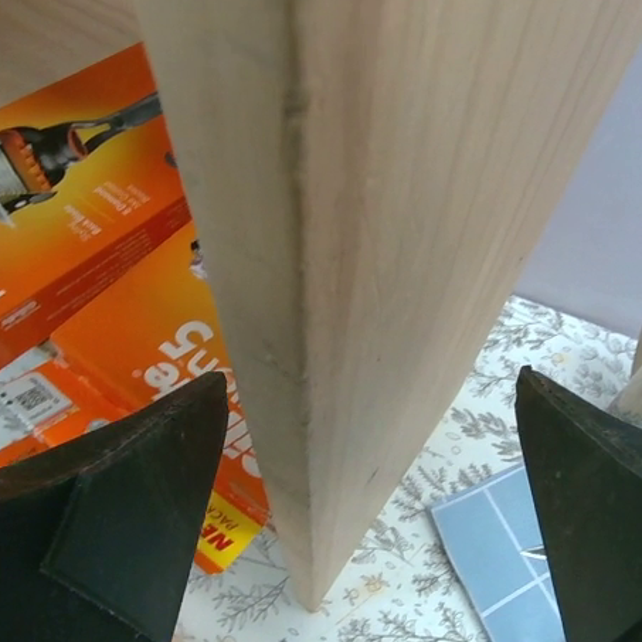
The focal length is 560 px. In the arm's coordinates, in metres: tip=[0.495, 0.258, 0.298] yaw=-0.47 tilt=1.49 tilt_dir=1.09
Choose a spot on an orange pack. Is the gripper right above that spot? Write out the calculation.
Orange pack: at (55, 190)
Spot straight below the gripper: (339, 577)
Gap right in the image ≈ -0.127 m
Gap up in the image ≈ 0.100 m
Image right, in the arm's axes = (cos(yaw), sin(yaw)) = (cos(-0.47), sin(-0.47)) = (0.892, -0.453)
Image up, in the arm's axes = (-sin(yaw), cos(yaw)) = (0.453, 0.892)
Move = gap right * image right + gap up * image up = -0.127 * (0.892, -0.453) + 0.100 * (0.453, 0.892) = (-0.068, 0.147) m
New position = tip + move = (0.495, 0.258) + (-0.068, 0.147) = (0.427, 0.405) m
Length of the move = sqrt((-0.068)^2 + 0.147^2) = 0.162 m
Lined up (within 0.02 m)? 0.162 >= 0.02, so no
